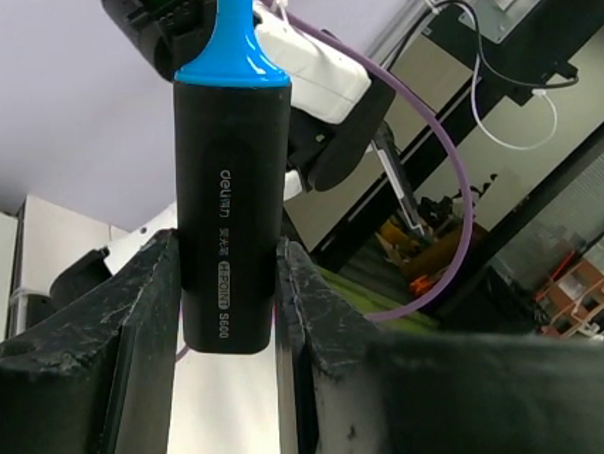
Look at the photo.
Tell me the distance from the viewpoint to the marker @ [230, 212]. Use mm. 136 millimeters.
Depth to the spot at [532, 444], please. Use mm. 33 millimeters.
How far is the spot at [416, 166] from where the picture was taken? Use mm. 3584 millimeters.
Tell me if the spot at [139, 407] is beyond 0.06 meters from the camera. Yes.
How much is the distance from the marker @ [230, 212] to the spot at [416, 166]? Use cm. 354.6 centimeters.
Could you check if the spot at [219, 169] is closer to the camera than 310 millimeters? Yes.
